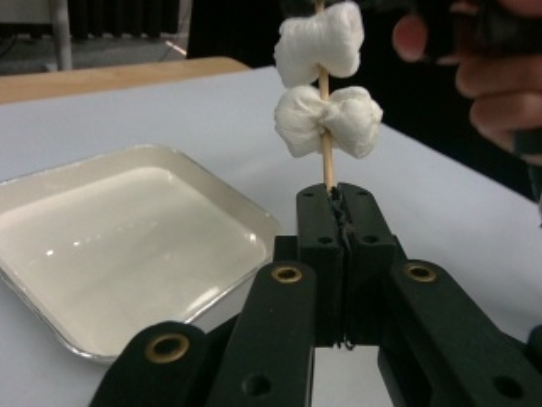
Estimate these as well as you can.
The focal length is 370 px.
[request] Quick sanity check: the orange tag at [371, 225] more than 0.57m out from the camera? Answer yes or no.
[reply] This image doesn't seem to have an orange tag in it.
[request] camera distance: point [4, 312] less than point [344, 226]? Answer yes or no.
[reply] No.
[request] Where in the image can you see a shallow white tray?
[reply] [107, 246]
